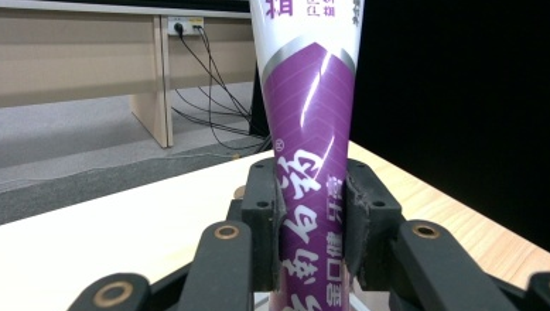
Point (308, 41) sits 3.2 in from the camera.
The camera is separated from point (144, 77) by 57.3 in.
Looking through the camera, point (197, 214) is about 13.9 in away.
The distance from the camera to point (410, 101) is 38.2 in.
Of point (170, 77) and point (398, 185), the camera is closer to point (398, 185).
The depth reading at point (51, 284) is 10.2 in.
